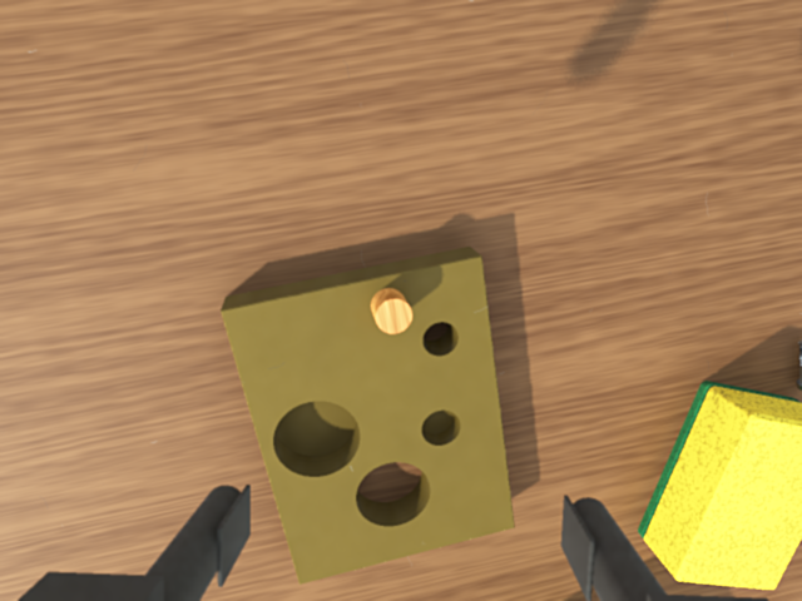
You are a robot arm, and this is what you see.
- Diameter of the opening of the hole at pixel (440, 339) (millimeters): 17
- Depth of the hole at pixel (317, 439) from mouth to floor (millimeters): 18
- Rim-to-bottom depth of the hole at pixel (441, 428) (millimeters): 11
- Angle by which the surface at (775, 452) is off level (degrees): 0
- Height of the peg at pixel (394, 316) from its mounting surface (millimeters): 15
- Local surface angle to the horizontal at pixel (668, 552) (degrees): 90
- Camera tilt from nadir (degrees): 21
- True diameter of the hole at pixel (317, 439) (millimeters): 40
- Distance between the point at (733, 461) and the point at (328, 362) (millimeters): 206
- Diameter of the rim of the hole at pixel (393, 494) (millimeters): 37
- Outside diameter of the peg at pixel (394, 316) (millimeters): 15
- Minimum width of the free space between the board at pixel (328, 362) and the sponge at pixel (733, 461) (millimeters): 88
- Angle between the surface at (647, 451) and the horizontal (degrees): 0
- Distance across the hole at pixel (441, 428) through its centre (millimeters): 19
